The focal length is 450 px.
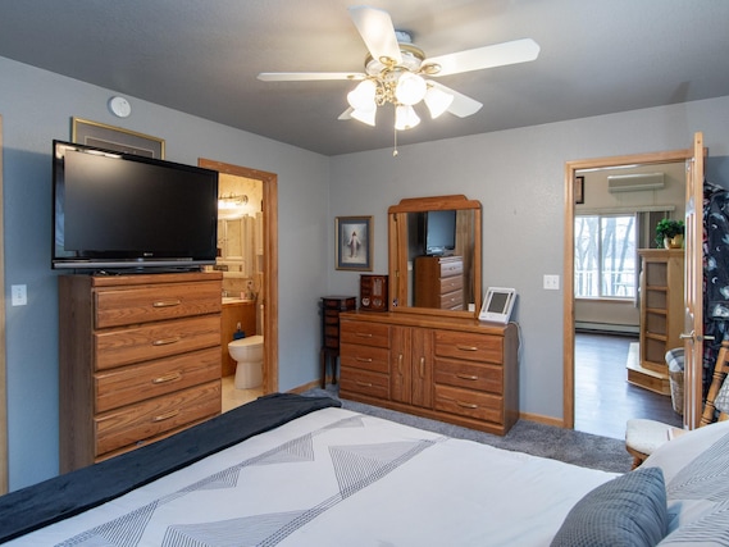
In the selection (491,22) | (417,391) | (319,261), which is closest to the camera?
(491,22)

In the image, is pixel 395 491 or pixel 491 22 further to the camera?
pixel 491 22

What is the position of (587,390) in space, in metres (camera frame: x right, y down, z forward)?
(2.26, 1.18, 4.53)

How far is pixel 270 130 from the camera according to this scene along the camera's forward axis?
12.0ft

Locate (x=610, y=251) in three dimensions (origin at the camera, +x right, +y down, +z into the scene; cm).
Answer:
(409, -36, 743)

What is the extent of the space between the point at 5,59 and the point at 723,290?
166 inches

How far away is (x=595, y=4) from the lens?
6.02 ft

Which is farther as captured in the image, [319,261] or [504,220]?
[319,261]

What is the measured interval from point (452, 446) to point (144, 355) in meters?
1.74

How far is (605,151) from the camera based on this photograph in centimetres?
333

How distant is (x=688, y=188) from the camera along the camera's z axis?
8.83 ft

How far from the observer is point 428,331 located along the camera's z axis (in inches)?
145

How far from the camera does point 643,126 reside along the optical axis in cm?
319

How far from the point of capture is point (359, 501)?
127 cm

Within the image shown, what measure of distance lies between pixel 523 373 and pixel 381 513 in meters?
2.81

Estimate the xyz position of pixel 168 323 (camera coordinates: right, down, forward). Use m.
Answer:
(-1.13, 0.29, 2.56)

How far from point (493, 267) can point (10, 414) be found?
343 centimetres

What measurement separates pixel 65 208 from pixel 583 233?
752 cm

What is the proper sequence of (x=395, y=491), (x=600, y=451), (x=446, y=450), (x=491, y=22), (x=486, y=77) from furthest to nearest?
(x=600, y=451) > (x=486, y=77) > (x=491, y=22) > (x=446, y=450) > (x=395, y=491)

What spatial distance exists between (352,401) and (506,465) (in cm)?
274

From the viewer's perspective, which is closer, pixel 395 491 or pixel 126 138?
pixel 395 491

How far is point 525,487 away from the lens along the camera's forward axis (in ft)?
4.41

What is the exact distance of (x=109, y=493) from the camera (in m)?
1.30
